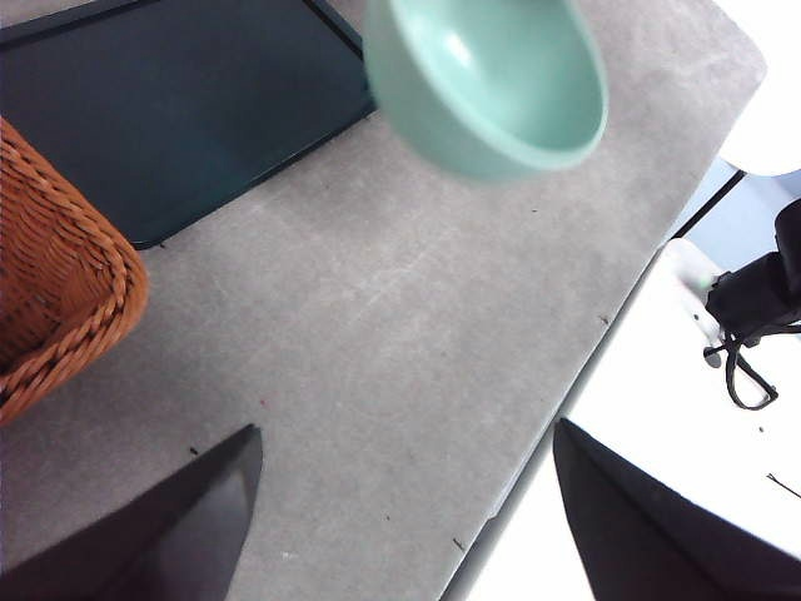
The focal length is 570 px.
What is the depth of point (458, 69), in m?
0.369
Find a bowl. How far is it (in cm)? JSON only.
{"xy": [488, 82], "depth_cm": 36.7}
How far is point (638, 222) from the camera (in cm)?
52.8
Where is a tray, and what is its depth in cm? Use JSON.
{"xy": [164, 113], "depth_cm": 36.9}
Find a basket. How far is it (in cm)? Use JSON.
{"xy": [50, 302], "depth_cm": 28.9}
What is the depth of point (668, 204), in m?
0.558
